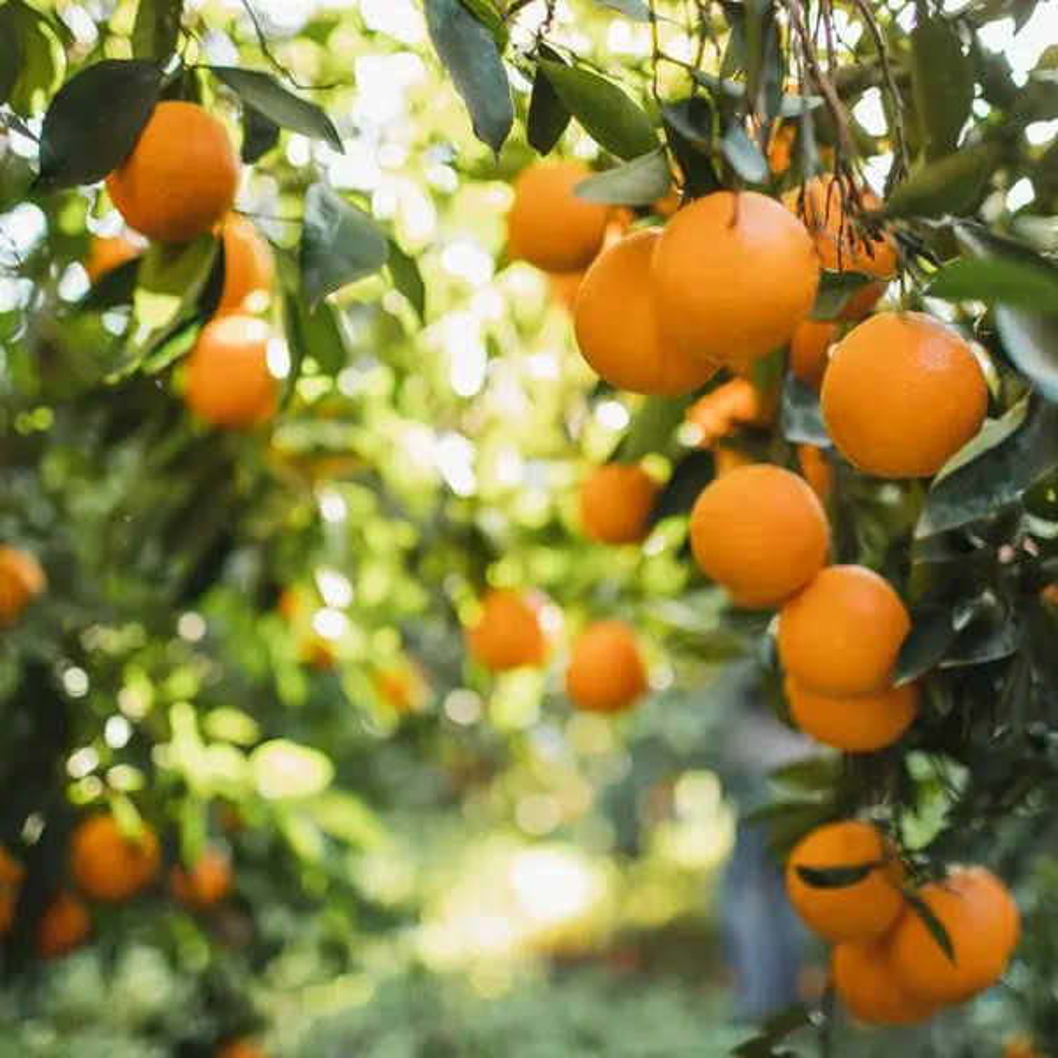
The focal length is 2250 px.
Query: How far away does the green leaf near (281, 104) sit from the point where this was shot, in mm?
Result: 1116 millimetres.
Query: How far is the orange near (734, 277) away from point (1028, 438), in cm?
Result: 15.1 centimetres.
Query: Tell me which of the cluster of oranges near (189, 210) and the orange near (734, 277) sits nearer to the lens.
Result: The orange.
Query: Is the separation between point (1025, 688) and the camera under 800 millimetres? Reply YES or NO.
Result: NO.
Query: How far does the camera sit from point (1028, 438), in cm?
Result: 101.3 centimetres.
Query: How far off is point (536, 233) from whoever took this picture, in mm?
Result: 1300 millimetres.
